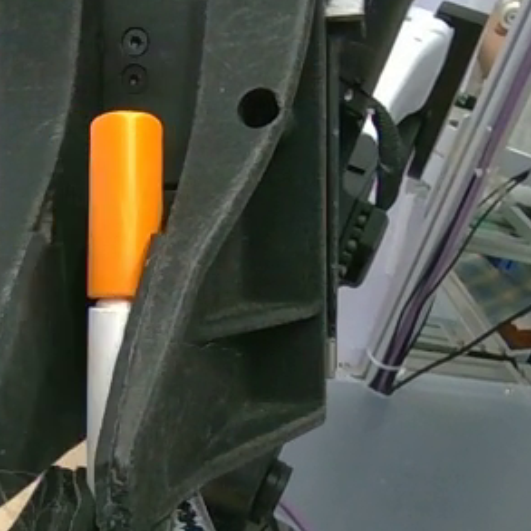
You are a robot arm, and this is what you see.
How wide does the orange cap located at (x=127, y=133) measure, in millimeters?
12 millimeters

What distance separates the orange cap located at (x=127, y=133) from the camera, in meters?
0.127 meters

